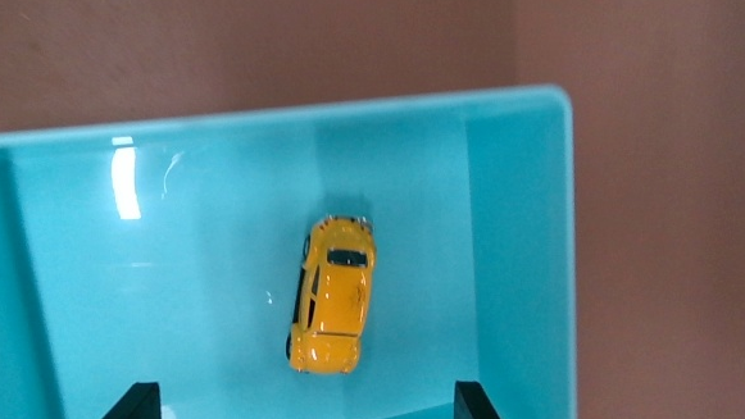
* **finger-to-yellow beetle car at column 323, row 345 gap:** 14.9 cm
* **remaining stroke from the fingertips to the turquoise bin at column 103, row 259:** 14.3 cm
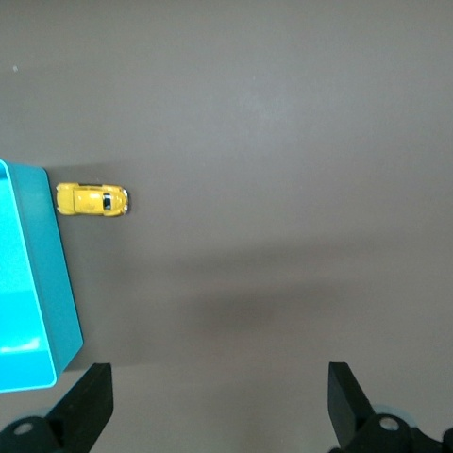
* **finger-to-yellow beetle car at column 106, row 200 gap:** 44.0 cm
